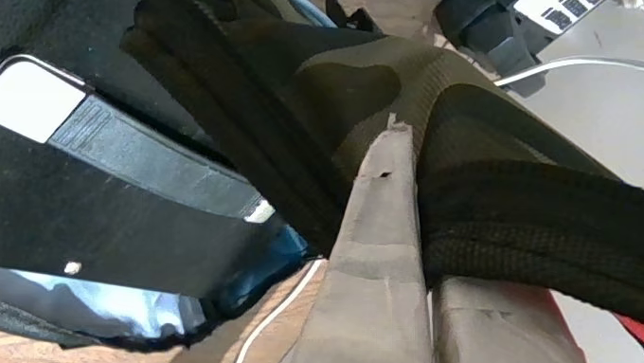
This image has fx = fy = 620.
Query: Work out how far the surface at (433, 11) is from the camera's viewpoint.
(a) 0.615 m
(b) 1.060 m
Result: a
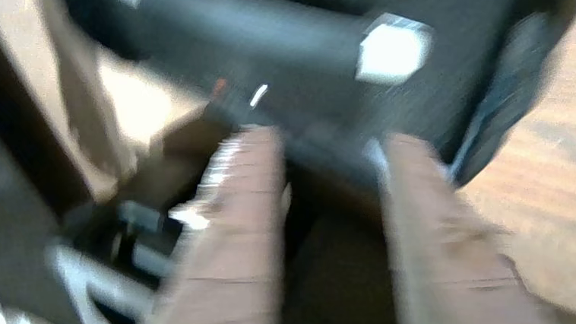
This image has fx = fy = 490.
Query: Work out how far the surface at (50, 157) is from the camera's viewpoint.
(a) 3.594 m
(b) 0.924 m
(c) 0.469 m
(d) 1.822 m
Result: b
